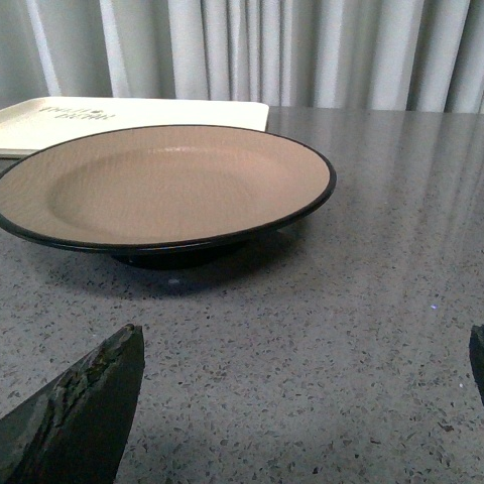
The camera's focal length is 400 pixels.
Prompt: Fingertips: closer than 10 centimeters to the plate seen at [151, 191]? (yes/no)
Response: no

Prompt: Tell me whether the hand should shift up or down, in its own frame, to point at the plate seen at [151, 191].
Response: down

